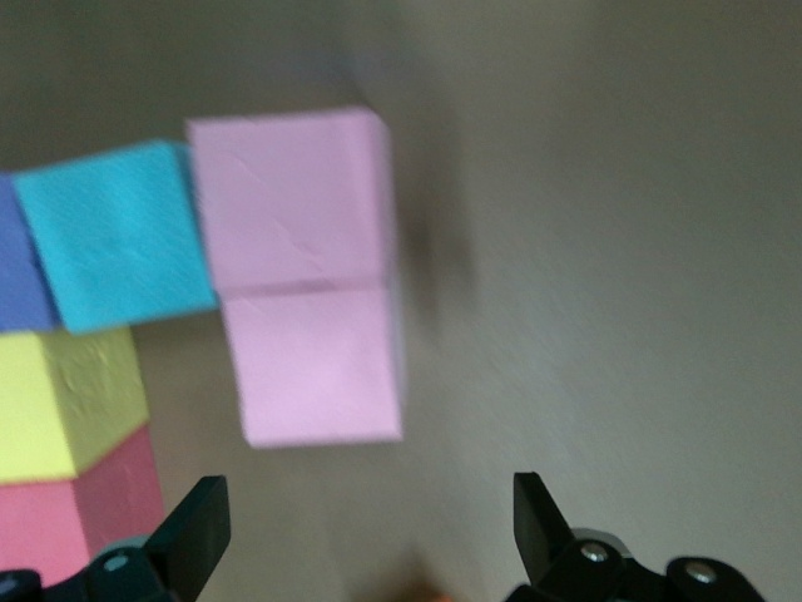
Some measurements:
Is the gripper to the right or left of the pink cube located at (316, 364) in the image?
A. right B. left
A
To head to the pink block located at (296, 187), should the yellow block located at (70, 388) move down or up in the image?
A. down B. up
B
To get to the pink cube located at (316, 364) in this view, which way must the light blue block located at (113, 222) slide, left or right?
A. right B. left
A
